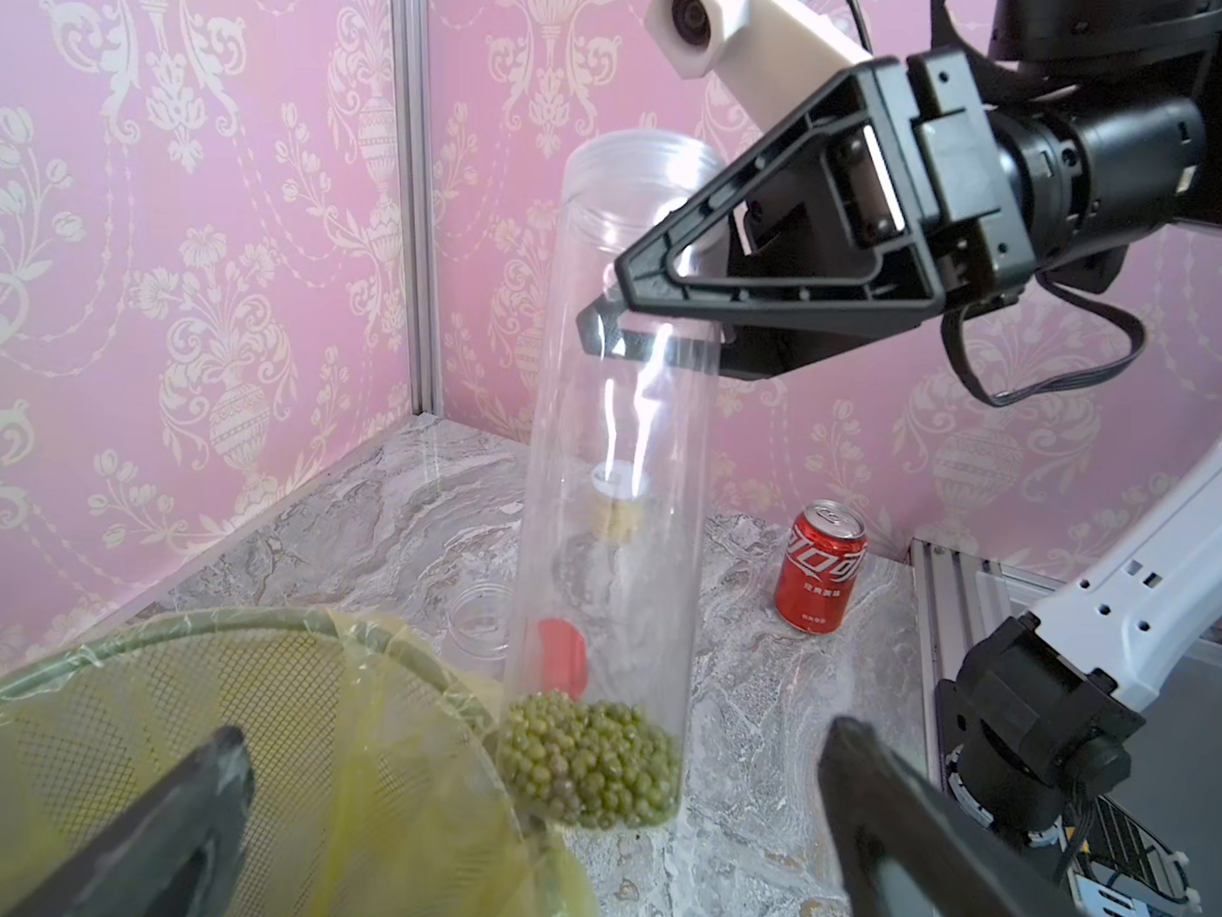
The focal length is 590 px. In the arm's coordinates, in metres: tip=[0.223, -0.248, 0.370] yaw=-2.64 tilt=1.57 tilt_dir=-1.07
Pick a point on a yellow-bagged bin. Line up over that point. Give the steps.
Yellow-bagged bin: at (119, 645)
Going straight down, the gripper lands: below the picture
Error right in the picture ~ -0.158 m
Error up in the picture ~ 0.103 m
Picture right, in the arm's axes = (cos(yaw), sin(yaw)) = (cos(-2.64), sin(-2.64)) = (-0.877, -0.481)
Picture up, in the arm's axes = (-sin(yaw), cos(yaw)) = (0.481, -0.877)
Move = error right * picture right + error up * picture up = -0.158 * (-0.877, -0.481) + 0.103 * (0.481, -0.877) = (0.188, -0.014) m
Goal = tip + move = (0.223, -0.248) + (0.188, -0.014) = (0.411, -0.262) m
Length of the move = sqrt(0.188**2 + (-0.014)**2) = 0.189 m
Lined up before moving (within 0.02 m)? 0.189 >= 0.02, so no
